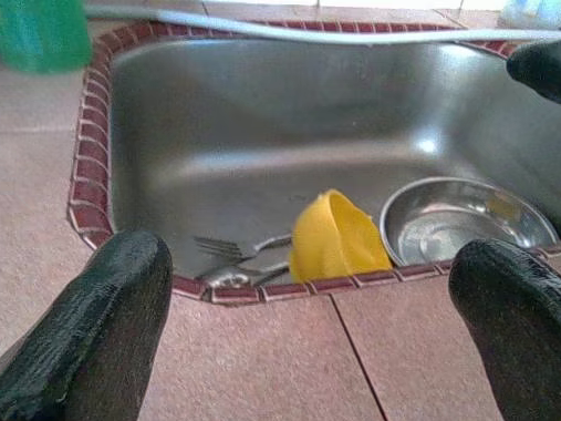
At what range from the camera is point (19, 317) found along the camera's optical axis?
156mm

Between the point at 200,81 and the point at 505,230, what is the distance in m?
0.346

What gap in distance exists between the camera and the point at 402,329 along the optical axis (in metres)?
0.168

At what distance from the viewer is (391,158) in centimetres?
54.8

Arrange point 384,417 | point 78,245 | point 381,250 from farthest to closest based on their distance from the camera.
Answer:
point 381,250, point 78,245, point 384,417

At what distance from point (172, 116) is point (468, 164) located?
33.7 cm

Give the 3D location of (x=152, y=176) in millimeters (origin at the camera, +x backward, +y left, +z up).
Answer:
(-433, 126, 32)

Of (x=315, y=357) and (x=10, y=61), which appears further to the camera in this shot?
(x=10, y=61)

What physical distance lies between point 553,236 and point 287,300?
35.4 centimetres

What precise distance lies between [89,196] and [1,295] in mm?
65

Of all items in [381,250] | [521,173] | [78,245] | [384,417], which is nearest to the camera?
[384,417]

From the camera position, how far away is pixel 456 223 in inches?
18.65

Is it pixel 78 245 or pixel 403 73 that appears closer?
pixel 78 245

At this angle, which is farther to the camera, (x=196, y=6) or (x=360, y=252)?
(x=196, y=6)

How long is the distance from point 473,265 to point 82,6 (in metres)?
0.328

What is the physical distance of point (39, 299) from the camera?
163 millimetres

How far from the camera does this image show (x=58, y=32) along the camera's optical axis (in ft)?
0.994

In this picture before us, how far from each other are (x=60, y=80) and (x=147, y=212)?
14.4 centimetres

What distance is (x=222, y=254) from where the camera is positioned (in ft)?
1.356

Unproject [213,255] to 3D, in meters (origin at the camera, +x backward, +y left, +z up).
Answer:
(-0.410, 0.063, -0.043)

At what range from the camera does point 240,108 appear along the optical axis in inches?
18.49

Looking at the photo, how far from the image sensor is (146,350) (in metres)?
0.083

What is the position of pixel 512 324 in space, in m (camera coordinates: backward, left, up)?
(-0.079, -0.042, -0.021)
